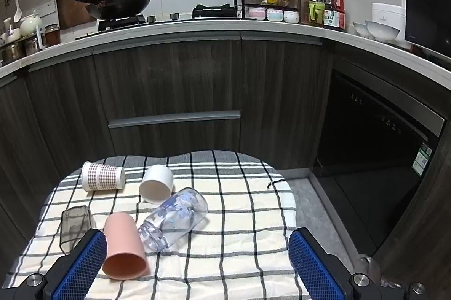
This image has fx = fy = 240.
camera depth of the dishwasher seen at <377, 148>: 0.61 meters
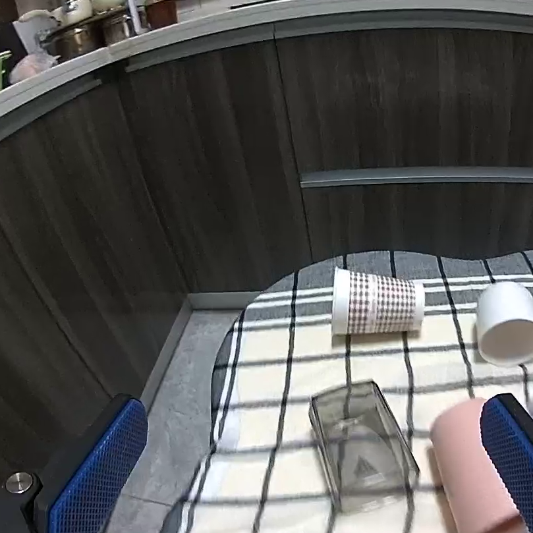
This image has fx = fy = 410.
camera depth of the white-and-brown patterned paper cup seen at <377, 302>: 0.40 meters
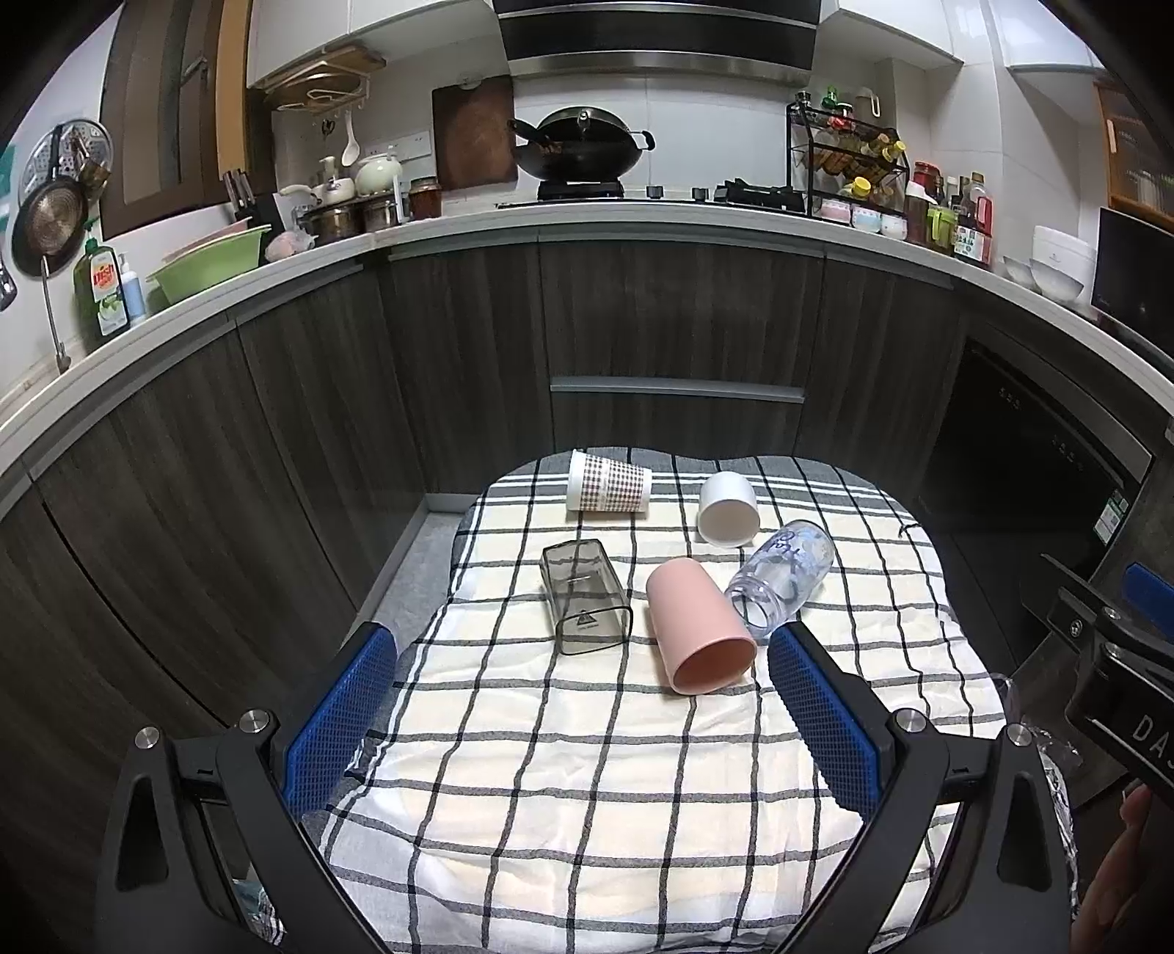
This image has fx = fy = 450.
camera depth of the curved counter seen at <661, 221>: 0.74 meters
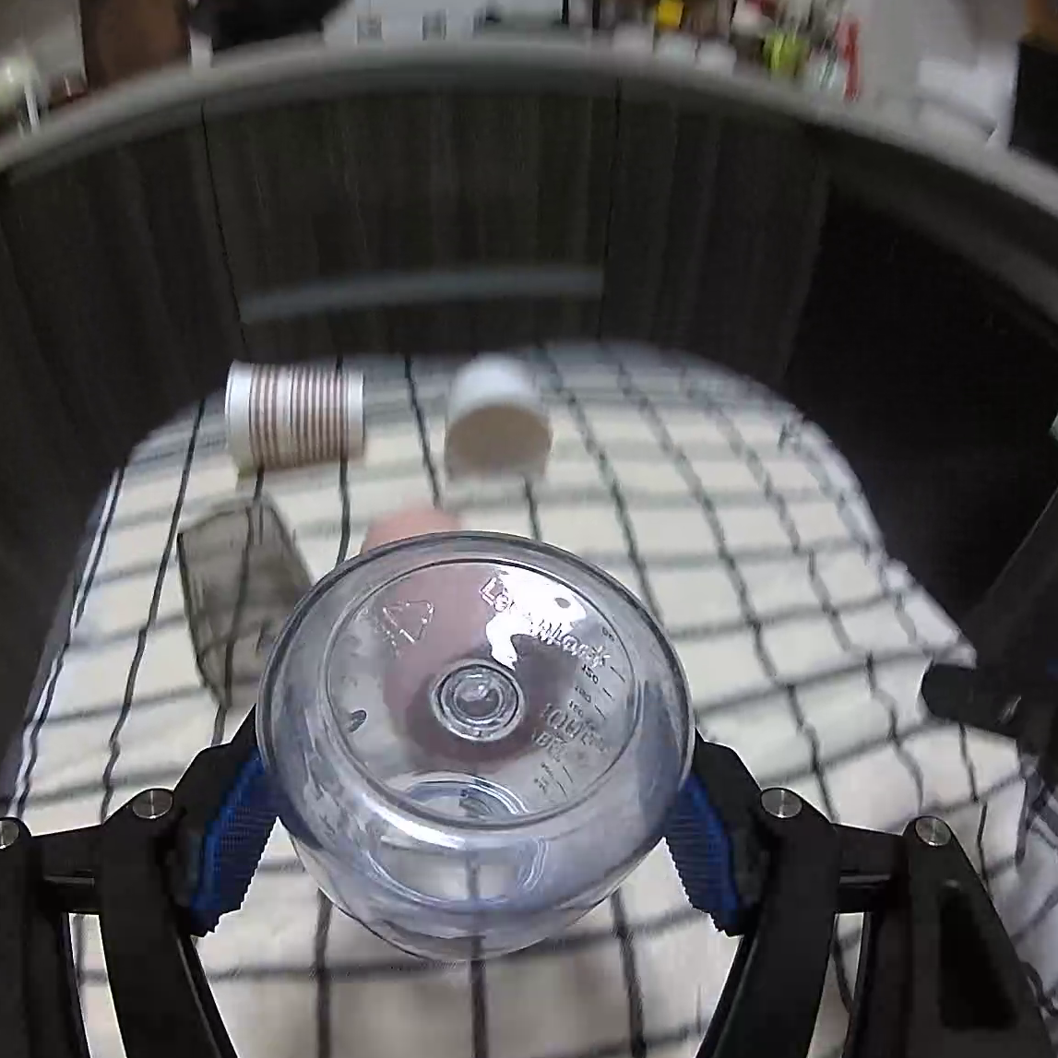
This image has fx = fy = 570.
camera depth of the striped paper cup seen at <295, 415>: 0.36 meters
